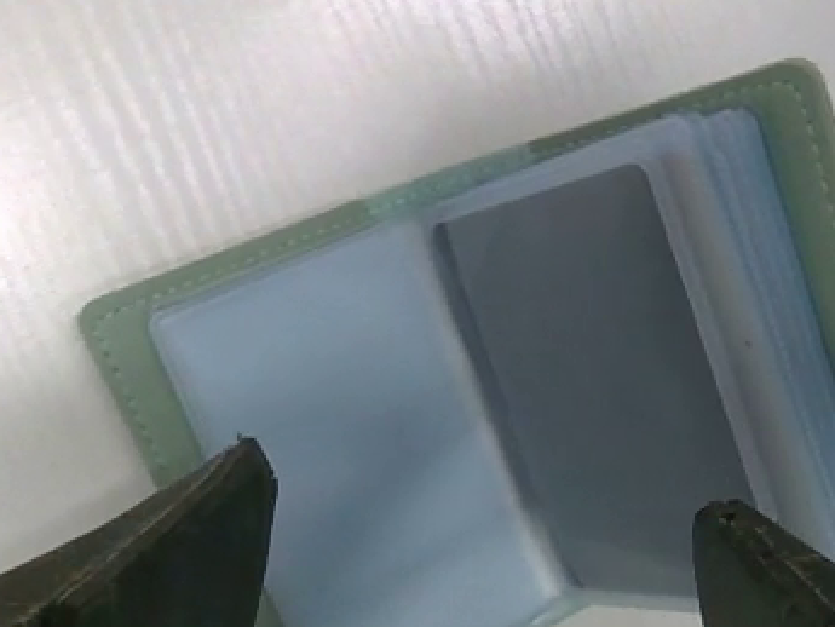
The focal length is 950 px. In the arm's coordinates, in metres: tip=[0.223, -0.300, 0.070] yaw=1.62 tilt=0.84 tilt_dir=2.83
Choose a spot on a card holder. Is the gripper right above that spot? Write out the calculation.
Card holder: at (453, 344)
Going straight down, the gripper lands at: (395, 469)
Error right in the image ~ 0.012 m
Error up in the image ~ 0.025 m
Image right, in the arm's axes = (cos(yaw), sin(yaw)) = (cos(1.62), sin(1.62)) = (-0.049, 0.999)
Image up, in the arm's axes = (-sin(yaw), cos(yaw)) = (-0.999, -0.049)
Move = error right * image right + error up * image up = 0.012 * (-0.049, 0.999) + 0.025 * (-0.999, -0.049) = (-0.026, 0.011) m
Target = tip + move = (0.223, -0.300) + (-0.026, 0.011) = (0.197, -0.289) m
Distance to move = sqrt((-0.026)**2 + 0.011**2) = 0.028 m
Lined up (within 0.02 m)? 0.028 >= 0.02, so no
